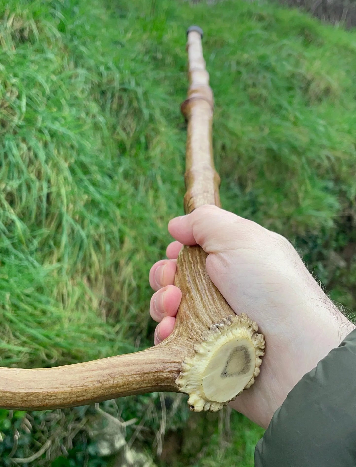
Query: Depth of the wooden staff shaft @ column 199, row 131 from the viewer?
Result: About 59.9 centimetres
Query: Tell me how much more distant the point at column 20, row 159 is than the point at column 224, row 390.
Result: About 14.3 centimetres
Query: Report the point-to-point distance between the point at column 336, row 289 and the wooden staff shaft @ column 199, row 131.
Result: About 35.1 centimetres
